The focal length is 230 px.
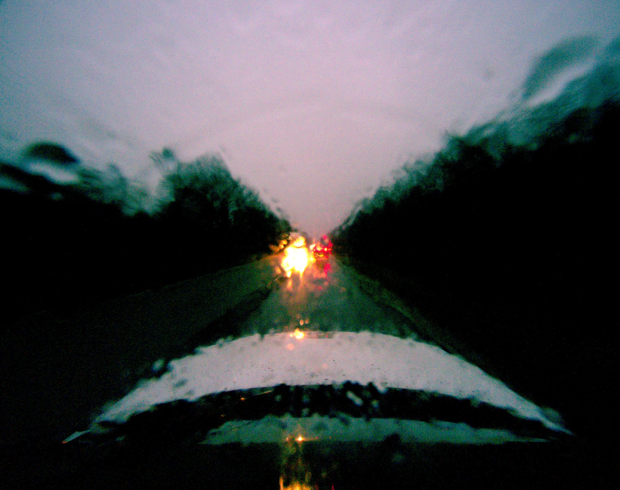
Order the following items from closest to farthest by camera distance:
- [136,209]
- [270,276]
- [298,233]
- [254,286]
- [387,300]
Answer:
[387,300], [254,286], [270,276], [136,209], [298,233]

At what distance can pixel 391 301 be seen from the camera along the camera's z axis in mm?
6299

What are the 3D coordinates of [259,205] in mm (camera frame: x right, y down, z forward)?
(-8672, -5940, 37000)

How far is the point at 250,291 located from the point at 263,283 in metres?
1.76

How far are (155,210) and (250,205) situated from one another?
21.0 meters

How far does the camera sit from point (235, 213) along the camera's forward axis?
29.6 meters

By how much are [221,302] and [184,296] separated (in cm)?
160

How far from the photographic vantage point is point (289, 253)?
1611 inches

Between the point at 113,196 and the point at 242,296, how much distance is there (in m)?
10.2

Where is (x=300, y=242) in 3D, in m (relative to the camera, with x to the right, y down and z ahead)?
(-2.54, -0.10, 41.11)

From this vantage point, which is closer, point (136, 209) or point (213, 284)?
point (213, 284)

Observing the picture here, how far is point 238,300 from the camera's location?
6432 mm

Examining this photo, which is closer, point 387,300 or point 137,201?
point 387,300

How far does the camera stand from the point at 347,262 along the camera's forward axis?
1993 cm

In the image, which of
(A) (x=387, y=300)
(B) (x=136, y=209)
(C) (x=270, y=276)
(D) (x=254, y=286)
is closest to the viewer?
(A) (x=387, y=300)

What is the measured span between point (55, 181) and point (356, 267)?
13.9 meters

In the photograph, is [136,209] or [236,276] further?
[136,209]

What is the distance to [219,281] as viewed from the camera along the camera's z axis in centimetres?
1014

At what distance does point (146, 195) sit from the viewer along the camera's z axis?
1378cm

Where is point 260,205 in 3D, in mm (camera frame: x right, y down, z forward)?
(-8477, -5937, 36775)

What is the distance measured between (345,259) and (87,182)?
18.8 metres

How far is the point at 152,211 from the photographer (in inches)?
642

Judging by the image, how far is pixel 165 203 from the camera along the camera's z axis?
65.5 ft
